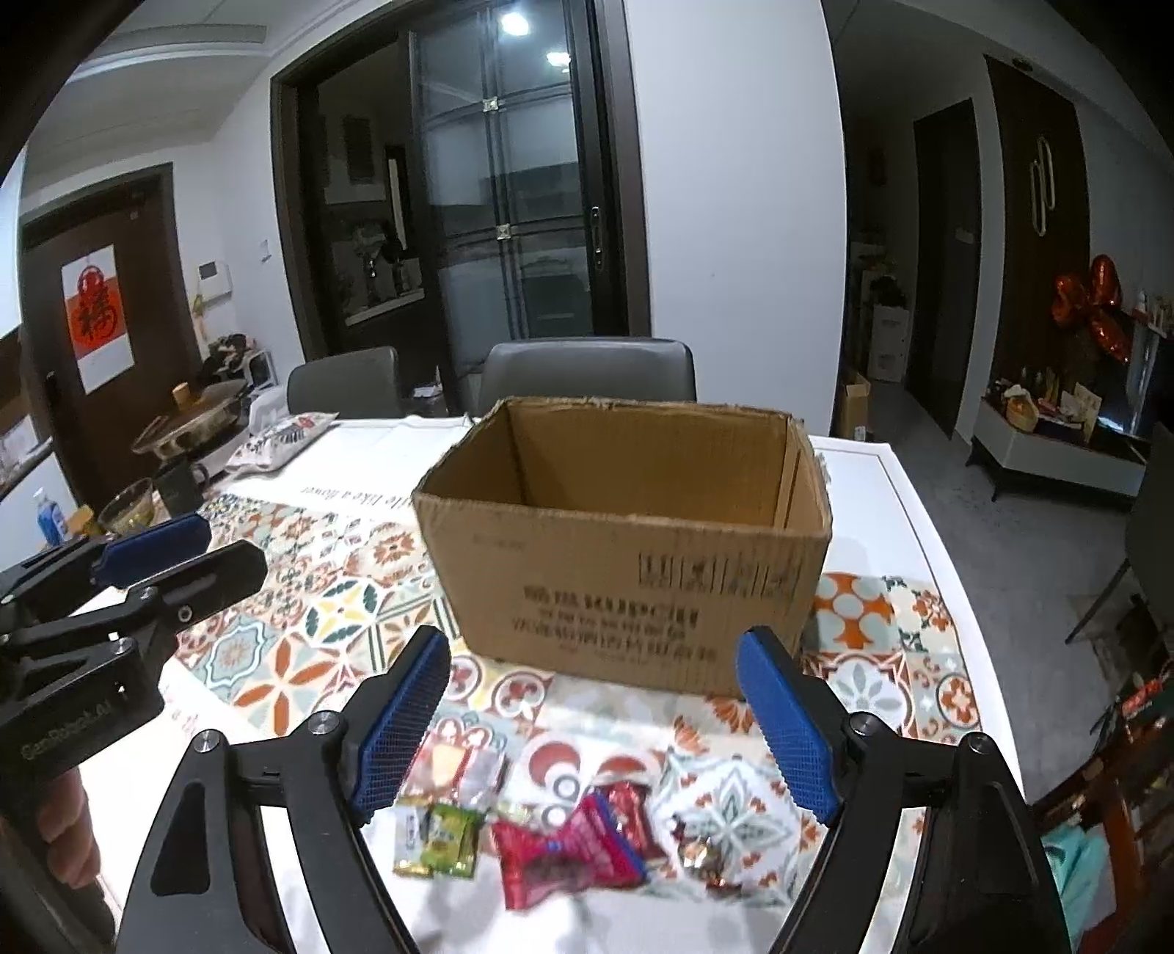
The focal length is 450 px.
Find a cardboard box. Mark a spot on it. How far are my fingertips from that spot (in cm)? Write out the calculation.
Where the fingertips would meet: at (597, 630), depth: about 12.9 cm
Cardboard box: at (613, 541), depth: about 22.1 cm
Forward = object depth - fingertip depth = 22.1 - 12.9 = 9.2 cm
Right of the fingertips: about 0.9 cm
Down from the fingertips: about -1.9 cm
Straight-line distance = sqrt(forward^2 + right^2 + down^2) = sqrt(9.2^2 + 0.9^2 + (-1.9)^2) = 9.4 cm
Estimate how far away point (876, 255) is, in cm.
270.7
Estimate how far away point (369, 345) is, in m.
2.063
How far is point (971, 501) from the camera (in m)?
1.559
